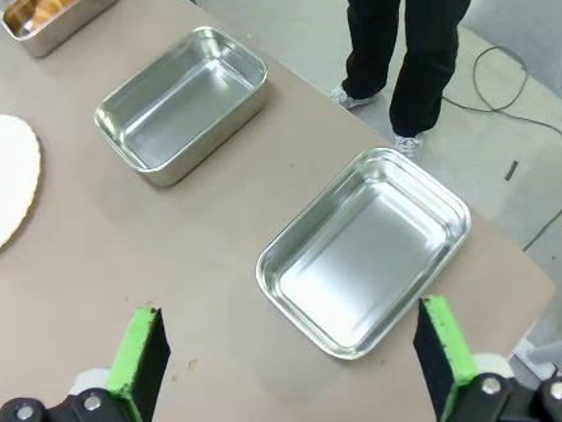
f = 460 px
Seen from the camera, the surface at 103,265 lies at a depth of 477 millimetres.
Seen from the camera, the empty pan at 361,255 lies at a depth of 457 millimetres.
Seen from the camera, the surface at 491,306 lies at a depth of 424 millimetres.
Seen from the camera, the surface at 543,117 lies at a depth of 1499 millimetres.
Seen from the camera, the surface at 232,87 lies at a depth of 550 millimetres.
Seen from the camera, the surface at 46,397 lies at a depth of 424 millimetres.
